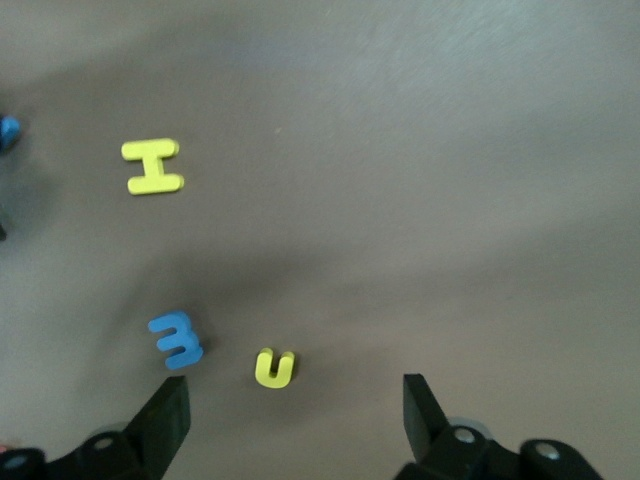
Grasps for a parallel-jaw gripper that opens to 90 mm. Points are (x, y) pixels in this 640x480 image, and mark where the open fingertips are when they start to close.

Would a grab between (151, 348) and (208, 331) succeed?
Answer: Yes

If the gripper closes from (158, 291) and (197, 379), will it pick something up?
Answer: Yes

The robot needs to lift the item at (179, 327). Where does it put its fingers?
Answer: [[147, 347], [209, 326]]

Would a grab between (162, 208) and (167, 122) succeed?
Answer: Yes

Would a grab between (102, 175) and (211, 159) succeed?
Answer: Yes

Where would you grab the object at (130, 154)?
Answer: [[152, 119], [159, 210]]

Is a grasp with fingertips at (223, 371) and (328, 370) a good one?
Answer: Yes

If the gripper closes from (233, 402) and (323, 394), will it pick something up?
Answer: No

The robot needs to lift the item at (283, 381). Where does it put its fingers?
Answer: [[241, 360], [308, 371]]

